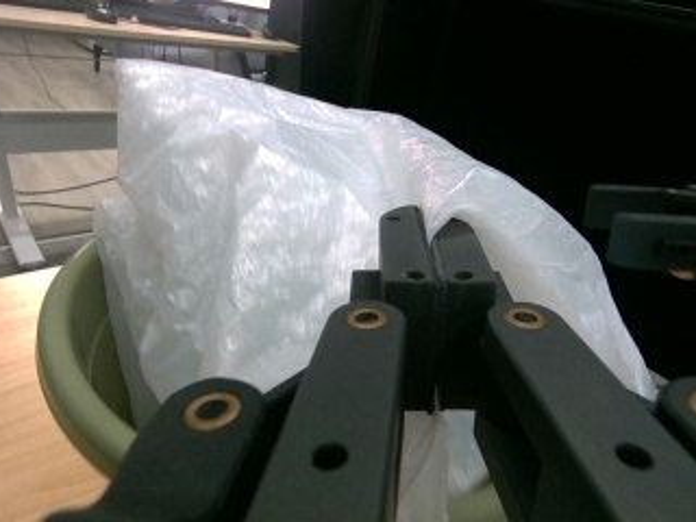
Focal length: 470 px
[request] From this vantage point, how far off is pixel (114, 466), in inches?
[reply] ~4.8 in
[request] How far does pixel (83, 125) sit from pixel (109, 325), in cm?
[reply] ~185.2 cm
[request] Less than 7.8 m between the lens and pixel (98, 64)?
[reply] yep
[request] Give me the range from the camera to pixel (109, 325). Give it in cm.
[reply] ~19.9 cm
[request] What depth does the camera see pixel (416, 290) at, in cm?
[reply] ~8.2 cm
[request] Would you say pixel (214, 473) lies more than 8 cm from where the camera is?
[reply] nope
